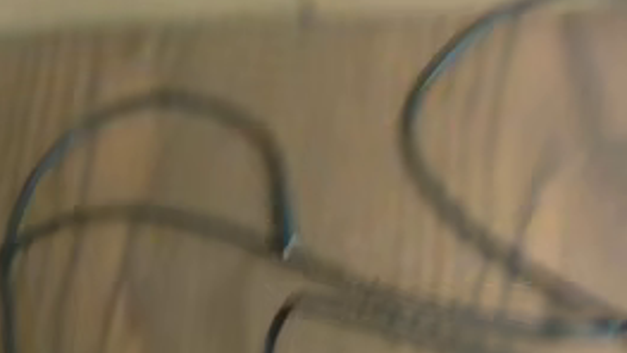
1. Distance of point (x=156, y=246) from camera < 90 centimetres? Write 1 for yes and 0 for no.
1
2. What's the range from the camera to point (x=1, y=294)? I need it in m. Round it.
0.38
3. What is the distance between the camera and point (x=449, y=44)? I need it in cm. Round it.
41
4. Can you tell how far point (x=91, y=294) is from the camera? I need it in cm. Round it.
38
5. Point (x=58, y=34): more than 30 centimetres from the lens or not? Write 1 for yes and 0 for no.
1
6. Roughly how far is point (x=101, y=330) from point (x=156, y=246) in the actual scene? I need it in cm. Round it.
5
